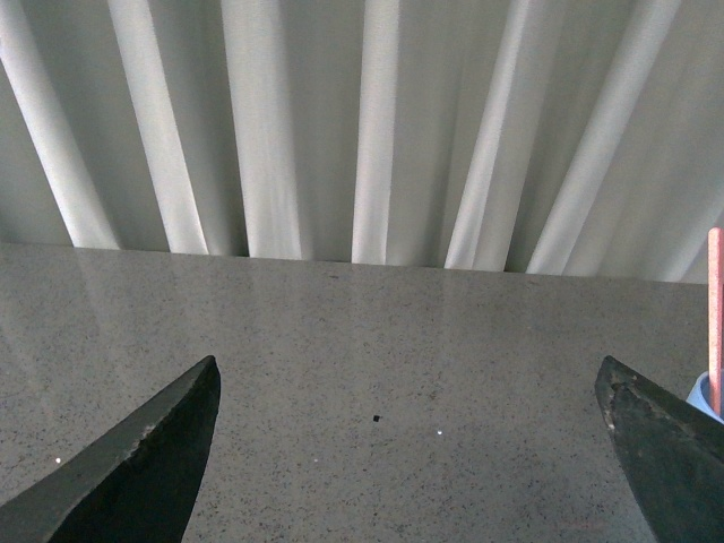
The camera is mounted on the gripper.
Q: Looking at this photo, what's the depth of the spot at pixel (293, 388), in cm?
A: 45 cm
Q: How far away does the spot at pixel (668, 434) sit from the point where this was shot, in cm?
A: 8 cm
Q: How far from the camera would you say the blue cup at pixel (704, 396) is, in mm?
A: 339 mm
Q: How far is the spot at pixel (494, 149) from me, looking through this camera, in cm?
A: 54 cm
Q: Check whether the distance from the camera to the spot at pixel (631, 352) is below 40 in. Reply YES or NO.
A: YES
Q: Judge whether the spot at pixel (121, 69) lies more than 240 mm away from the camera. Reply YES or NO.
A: YES
